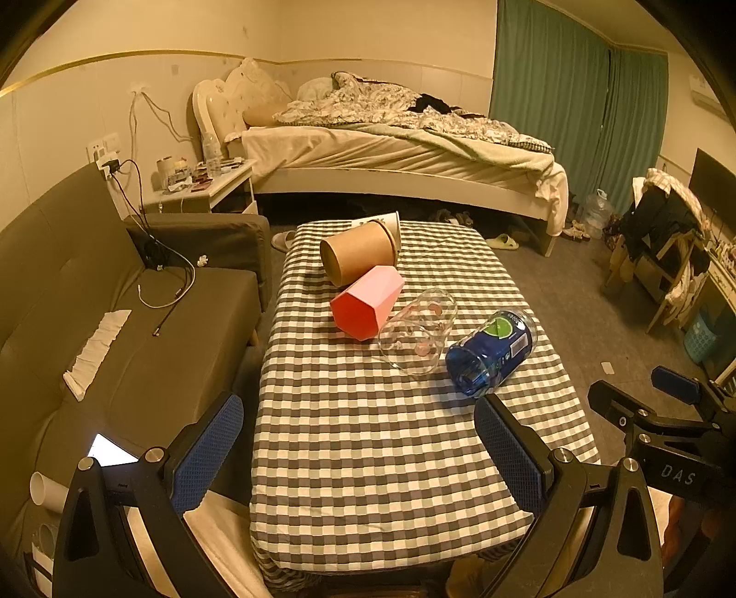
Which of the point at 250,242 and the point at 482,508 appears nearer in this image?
the point at 482,508

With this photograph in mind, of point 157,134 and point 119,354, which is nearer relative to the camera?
point 119,354

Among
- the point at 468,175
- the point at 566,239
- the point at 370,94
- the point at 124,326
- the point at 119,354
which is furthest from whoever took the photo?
the point at 566,239

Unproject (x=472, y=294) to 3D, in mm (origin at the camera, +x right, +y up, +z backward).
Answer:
(182, 33, -424)

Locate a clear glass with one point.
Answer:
(416, 331)

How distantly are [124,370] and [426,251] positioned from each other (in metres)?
0.74

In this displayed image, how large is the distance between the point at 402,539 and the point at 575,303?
1.57 m

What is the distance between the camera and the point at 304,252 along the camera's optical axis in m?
0.48

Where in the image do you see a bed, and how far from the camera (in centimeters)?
(391,152), 124.3 centimeters

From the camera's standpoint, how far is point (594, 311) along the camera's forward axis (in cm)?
117.9

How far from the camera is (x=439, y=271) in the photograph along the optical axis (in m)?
0.46

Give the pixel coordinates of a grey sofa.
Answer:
(92, 322)

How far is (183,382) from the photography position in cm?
51.9

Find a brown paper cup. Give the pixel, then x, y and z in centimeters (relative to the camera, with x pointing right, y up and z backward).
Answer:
(359, 251), at (0.3, 8.7, -37.8)

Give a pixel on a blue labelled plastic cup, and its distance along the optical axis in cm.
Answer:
[490,352], 26.5 cm

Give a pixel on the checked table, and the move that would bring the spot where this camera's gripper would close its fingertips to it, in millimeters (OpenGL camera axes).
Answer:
(368, 451), offset (11, -97, -121)

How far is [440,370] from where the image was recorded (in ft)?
1.06

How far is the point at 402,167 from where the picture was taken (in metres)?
1.29

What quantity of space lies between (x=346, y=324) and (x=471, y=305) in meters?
0.20

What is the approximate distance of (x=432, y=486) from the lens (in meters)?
0.23

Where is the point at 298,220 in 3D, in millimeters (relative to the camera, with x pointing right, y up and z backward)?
(-361, 582, -1639)

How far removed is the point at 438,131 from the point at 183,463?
5.130ft

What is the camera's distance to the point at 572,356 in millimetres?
963
